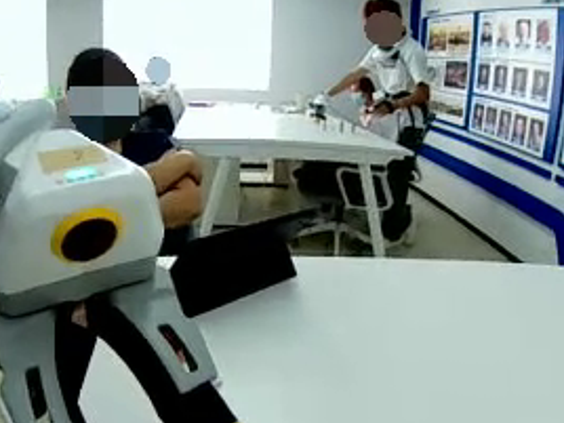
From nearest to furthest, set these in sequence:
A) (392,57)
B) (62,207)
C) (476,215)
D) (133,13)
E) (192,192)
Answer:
(62,207) → (192,192) → (392,57) → (476,215) → (133,13)

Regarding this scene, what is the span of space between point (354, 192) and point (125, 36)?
3086 millimetres

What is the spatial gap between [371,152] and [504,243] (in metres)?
1.581

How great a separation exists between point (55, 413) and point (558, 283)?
94.9 centimetres

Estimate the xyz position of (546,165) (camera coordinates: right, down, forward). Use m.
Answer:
(1.763, -0.394, 2.597)

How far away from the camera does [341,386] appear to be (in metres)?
0.454

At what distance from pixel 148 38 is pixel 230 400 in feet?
14.510

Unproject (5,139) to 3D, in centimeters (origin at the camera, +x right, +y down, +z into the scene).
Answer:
(-10.2, -3.2, 14.4)

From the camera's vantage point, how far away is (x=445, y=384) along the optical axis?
46.8 centimetres

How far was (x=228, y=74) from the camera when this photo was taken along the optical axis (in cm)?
438.4

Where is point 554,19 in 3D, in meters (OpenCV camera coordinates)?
(1.819, -1.363, 2.357)

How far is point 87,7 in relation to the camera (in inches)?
155.35

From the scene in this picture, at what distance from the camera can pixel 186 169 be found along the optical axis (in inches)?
44.33

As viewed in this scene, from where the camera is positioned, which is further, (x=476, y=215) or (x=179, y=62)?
(x=179, y=62)

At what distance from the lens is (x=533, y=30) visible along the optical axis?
8.491 feet

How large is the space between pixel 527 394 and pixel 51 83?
480.1 centimetres

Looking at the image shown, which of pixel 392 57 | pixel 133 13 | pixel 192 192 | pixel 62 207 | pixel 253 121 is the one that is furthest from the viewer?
pixel 133 13

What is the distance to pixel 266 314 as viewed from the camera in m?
0.589

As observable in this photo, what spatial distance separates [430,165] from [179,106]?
2.426m

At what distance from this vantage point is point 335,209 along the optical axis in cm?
275.4

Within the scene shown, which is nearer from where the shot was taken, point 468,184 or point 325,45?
point 468,184

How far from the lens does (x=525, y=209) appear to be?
2.818 meters

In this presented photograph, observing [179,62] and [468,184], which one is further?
[179,62]
